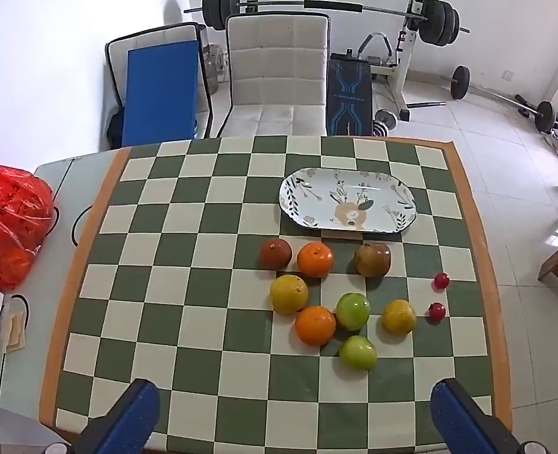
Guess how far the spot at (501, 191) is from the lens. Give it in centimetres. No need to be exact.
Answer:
The camera is 166cm from the spot at (501, 191).
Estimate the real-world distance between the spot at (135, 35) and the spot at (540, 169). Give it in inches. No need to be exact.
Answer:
My estimate is 101in.
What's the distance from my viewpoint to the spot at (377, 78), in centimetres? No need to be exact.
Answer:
It's roughly 232cm from the lens.
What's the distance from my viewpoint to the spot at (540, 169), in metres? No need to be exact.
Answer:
Depth: 1.81m.
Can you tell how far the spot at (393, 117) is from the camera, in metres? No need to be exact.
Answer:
I'd estimate 1.86m.
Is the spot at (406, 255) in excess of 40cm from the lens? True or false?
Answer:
True.
